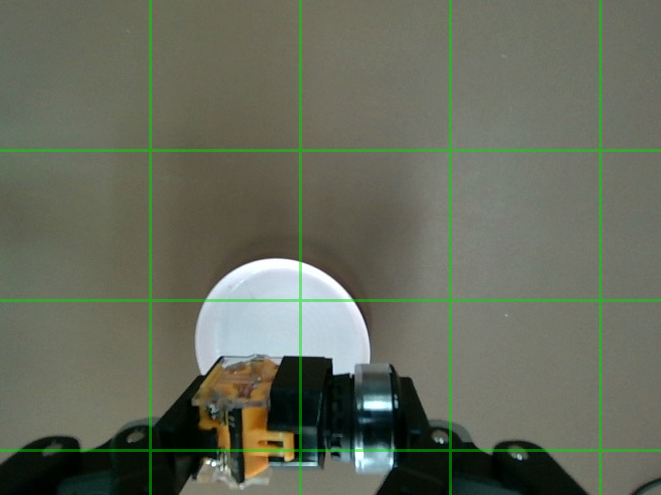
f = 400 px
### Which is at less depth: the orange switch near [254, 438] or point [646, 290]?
the orange switch near [254, 438]

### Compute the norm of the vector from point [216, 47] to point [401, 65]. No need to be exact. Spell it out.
eight inches

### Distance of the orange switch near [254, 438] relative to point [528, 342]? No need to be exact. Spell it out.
thirteen inches

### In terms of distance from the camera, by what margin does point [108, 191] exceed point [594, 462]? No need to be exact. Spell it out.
three inches

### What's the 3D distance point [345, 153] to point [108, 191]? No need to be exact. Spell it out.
eleven inches

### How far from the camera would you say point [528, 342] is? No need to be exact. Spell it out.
fifteen inches

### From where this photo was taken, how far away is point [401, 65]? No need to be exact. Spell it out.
fifteen inches

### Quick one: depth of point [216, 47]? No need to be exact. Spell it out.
sixteen inches

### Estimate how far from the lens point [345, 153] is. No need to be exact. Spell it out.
sixteen inches

